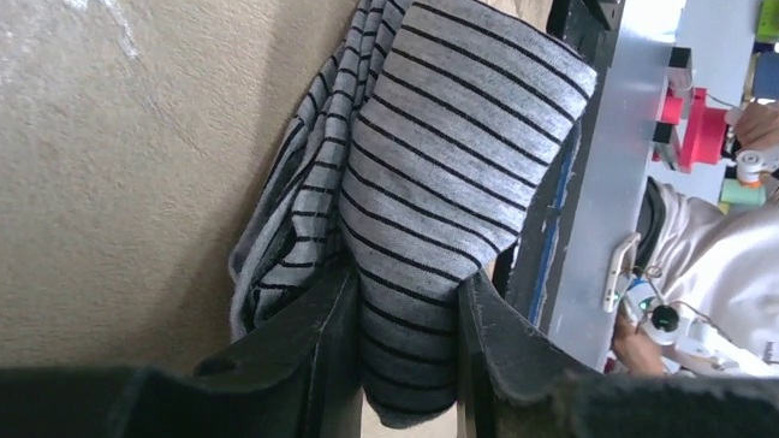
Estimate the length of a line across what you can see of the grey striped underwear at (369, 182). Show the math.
Physical size ≈ 5.9 cm
Edges: (283, 144), (508, 245)
Size in the image = sqrt((508 - 283)^2 + (245 - 144)^2) = 247 px
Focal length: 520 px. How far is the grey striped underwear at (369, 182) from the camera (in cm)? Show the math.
Depth = focal length * physical size / size in the image = 520 * 5.9 / 247 = 12.4 cm
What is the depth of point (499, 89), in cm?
11.4
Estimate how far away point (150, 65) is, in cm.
9.4
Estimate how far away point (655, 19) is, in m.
0.56
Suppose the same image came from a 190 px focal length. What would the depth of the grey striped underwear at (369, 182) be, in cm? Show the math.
Depth = focal length * physical size / size in the image = 190 * 5.9 / 247 = 4.5 cm
